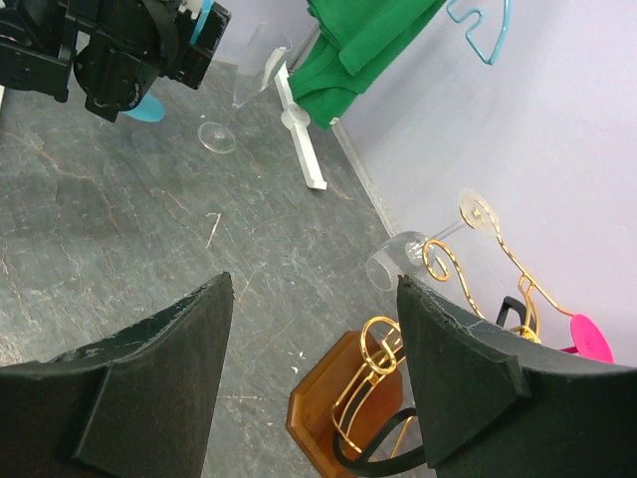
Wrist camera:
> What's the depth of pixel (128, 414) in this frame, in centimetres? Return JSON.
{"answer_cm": 6.6}
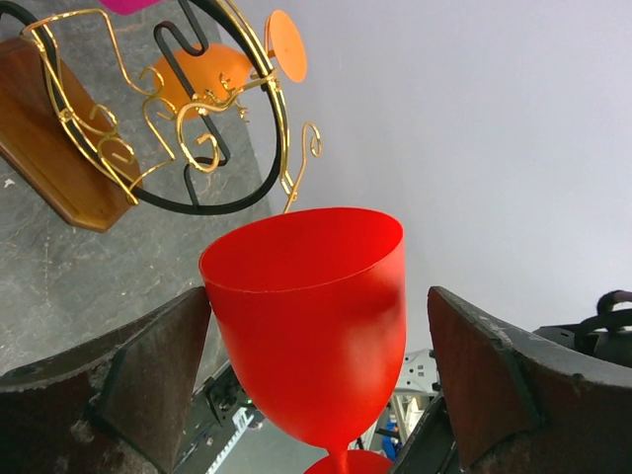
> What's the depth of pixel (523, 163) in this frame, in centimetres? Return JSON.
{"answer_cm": 70.3}
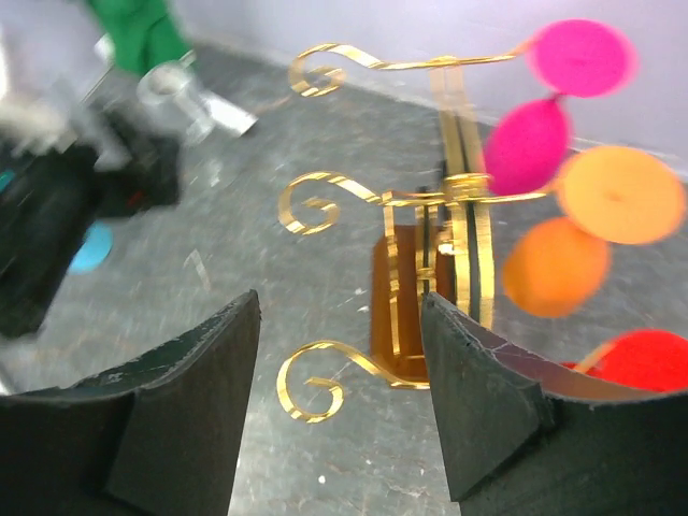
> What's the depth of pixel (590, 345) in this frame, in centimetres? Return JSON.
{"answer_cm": 50.2}
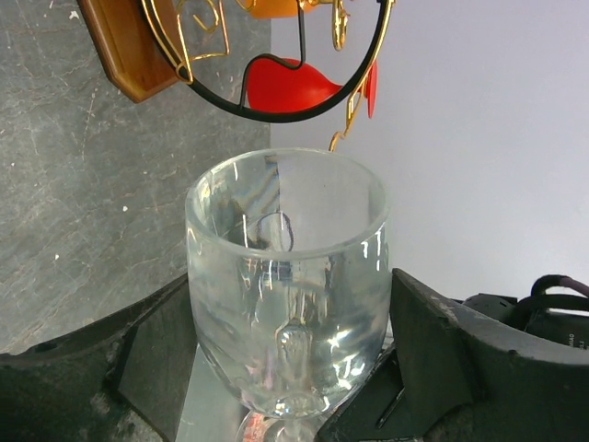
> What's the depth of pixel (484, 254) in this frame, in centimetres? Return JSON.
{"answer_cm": 80.4}
